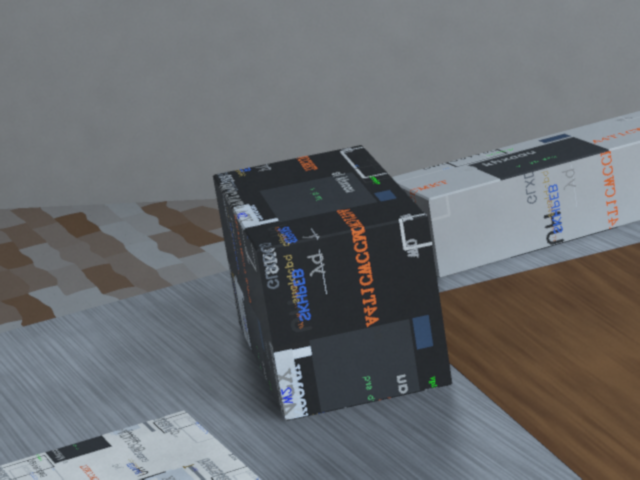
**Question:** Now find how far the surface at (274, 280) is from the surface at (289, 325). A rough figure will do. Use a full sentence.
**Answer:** The distance separating the surface at (289, 325) and the surface at (274, 280) is roughly 2 cm.

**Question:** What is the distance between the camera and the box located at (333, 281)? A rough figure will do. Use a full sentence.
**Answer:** The camera sees the box located at (333, 281) at a depth of 78 cm.

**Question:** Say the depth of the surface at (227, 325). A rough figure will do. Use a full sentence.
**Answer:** Relative to the camera, the surface at (227, 325) sits at a depth of 91 cm.

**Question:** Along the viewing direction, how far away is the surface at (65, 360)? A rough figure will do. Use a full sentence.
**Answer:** By my estimate, the surface at (65, 360) is 90 cm from the camera.

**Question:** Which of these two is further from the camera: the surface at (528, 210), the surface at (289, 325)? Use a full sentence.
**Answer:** Between the surface at (528, 210) and the surface at (289, 325), the object deeper in the scene is the surface at (528, 210).

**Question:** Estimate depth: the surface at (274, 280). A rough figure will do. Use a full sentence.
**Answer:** In this image, the depth of the surface at (274, 280) is roughly 78 cm.

